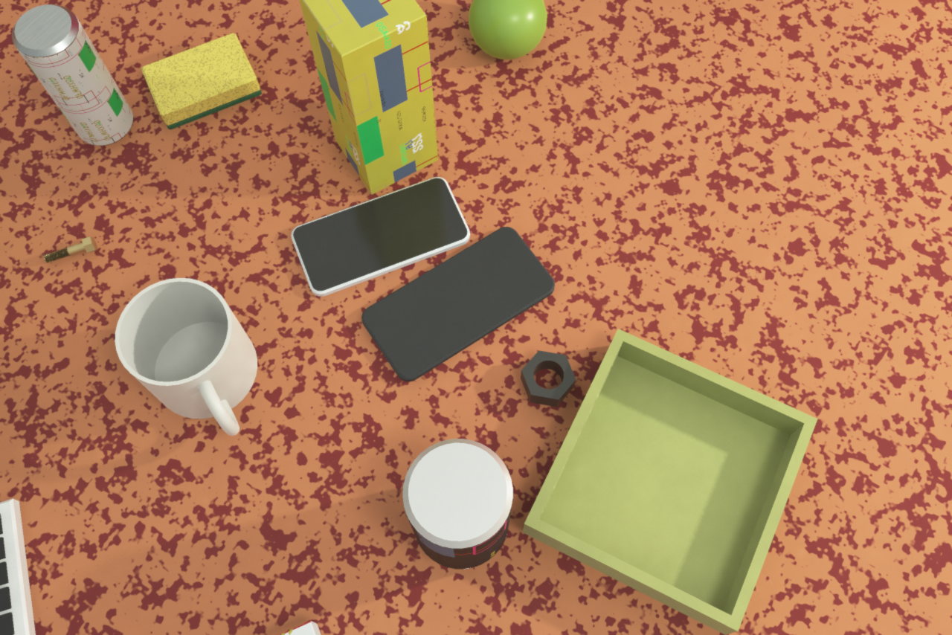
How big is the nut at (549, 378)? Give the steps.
Physical span ~ 4.3 cm
Opposite edges: (521, 374), (574, 383)
Span in the image = sqrt((574 - 521)**2 + (383 - 374)**2) = 54 px
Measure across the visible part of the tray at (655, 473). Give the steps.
Physical span ~ 16.7 cm
Opposite edges: (567, 434), (776, 528)
Span in the image = sqrt((776 - 567)**2 + (528 - 434)**2) = 229 px
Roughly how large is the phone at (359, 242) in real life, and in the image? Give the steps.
Physical span ~ 14.5 cm
Opposite edges: (302, 264), (457, 206)
Span in the image = sqrt((457 - 302)**2 + (264 - 206)**2) = 165 px
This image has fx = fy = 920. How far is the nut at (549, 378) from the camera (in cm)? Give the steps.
Depth = focal length * physical span / span in the image = 920 * 4.3 / 54 = 73.3 cm
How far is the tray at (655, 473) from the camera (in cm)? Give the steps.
Depth = focal length * physical span / span in the image = 920 * 16.7 / 229 = 67.1 cm
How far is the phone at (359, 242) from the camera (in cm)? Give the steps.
Depth = focal length * physical span / span in the image = 920 * 14.5 / 165 = 80.8 cm
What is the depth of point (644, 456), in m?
0.728
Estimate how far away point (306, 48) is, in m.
0.890
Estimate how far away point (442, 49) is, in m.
0.888
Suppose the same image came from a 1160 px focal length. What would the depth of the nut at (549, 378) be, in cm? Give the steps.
Depth = focal length * physical span / span in the image = 1160 * 4.3 / 54 = 92.4 cm
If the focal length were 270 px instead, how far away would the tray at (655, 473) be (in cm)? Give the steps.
Depth = focal length * physical span / span in the image = 270 * 16.7 / 229 = 19.7 cm
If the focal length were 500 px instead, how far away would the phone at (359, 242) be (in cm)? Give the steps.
Depth = focal length * physical span / span in the image = 500 * 14.5 / 165 = 43.9 cm
